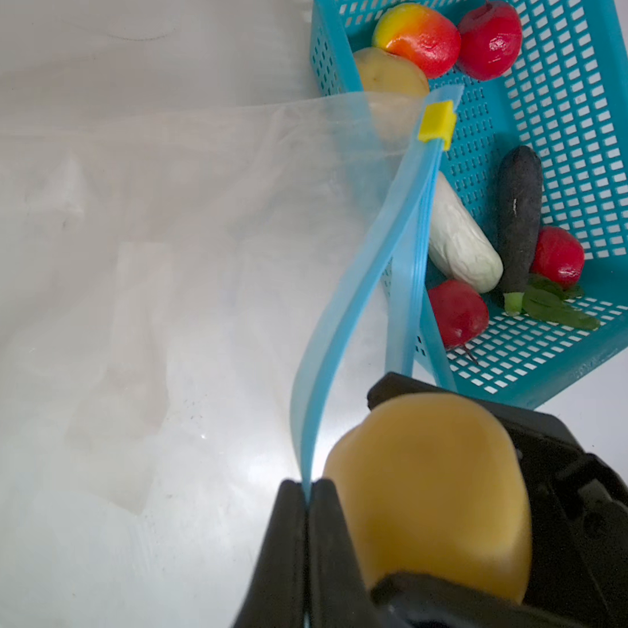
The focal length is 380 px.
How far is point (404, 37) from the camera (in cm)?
32.8
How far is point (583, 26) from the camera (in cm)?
32.8
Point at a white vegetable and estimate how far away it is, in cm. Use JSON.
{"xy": [463, 254], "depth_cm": 33.6}
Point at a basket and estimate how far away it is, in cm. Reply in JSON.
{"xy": [562, 103], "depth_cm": 36.0}
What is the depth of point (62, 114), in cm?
28.5
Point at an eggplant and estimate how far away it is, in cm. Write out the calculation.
Location: (521, 168)
Endpoints: (515, 315), (521, 146)
Apparent size = √((521 − 515)² + (315 − 146)²) = 169 px
Actual size ≈ 15.8 cm
Depth = focal length × actual size ÷ apparent size = 380 × 15.8 ÷ 169 = 35.5 cm
